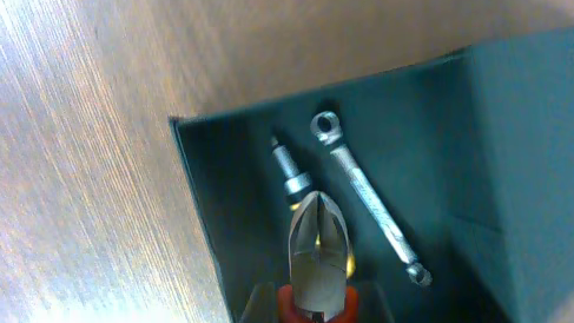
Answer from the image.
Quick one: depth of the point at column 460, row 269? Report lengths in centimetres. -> 31.7 cm.
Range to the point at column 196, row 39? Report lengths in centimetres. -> 29.2 cm.
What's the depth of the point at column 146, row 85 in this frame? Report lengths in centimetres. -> 29.3 cm.
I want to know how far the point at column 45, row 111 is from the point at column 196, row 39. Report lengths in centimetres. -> 12.0 cm.
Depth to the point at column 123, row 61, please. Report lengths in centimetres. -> 29.0 cm.
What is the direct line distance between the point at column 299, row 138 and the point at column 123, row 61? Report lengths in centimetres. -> 14.2 cm.
